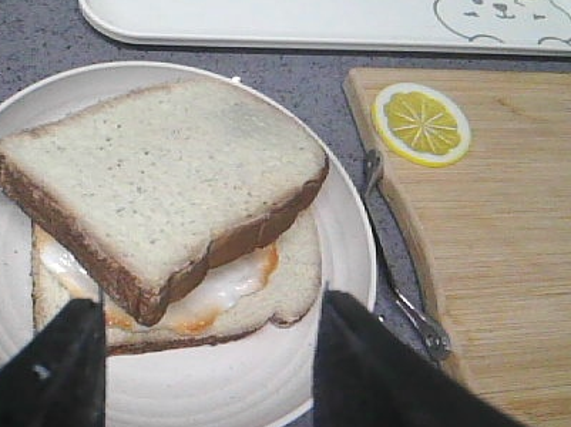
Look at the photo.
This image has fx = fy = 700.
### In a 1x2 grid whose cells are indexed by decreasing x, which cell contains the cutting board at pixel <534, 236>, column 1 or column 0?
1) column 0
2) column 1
1) column 0

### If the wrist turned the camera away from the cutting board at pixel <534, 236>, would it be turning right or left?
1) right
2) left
2) left

